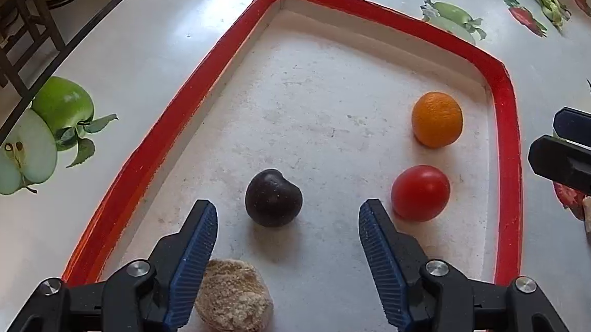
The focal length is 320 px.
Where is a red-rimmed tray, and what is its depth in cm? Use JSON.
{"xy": [507, 116], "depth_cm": 19.4}
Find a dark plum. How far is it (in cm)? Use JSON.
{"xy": [273, 197], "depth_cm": 14.5}
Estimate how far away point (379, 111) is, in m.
0.207
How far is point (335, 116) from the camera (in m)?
0.201
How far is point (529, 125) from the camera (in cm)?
22.0
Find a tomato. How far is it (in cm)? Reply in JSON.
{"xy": [420, 193], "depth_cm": 14.6}
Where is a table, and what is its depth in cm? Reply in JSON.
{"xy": [138, 54], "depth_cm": 21.3}
